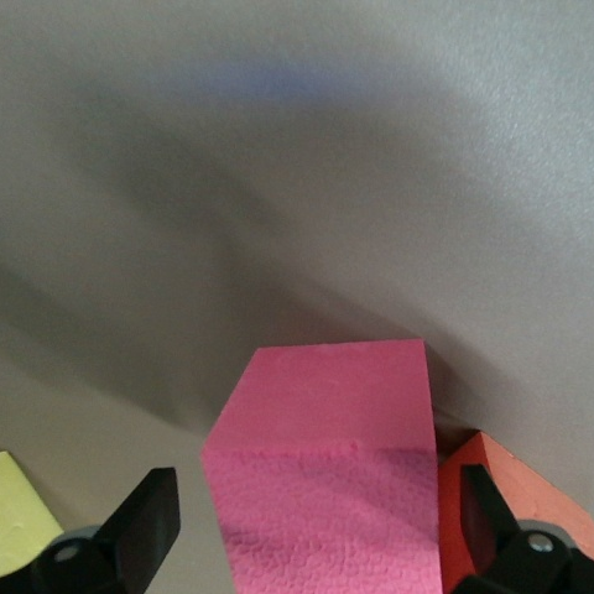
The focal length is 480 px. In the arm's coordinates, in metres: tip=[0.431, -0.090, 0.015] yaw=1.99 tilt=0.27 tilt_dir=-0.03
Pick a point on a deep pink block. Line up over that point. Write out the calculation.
Deep pink block: pixel (326, 484)
Where the gripper would land: (320, 473)
Error right in the image ≈ 0.009 m
Error up in the image ≈ 0.027 m (measured in the arm's xy plane; from this camera angle, the point appears below the landing spot)
Image right, in the arm's axes = (cos(yaw), sin(yaw)) = (cos(1.99), sin(1.99)) = (-0.407, 0.913)
Image up, in the arm's axes = (-sin(yaw), cos(yaw)) = (-0.913, -0.407)
Move = error right * image right + error up * image up = 0.009 * (-0.407, 0.913) + 0.027 * (-0.913, -0.407) = (-0.028, -0.003) m
Target = tip + move = (0.431, -0.090) + (-0.028, -0.003) = (0.403, -0.093) m
Distance to move = sqrt((-0.028)^2 + (-0.003)^2) = 0.028 m
Lined up before moving (within 0.02 m)? 0.028 >= 0.02, so no
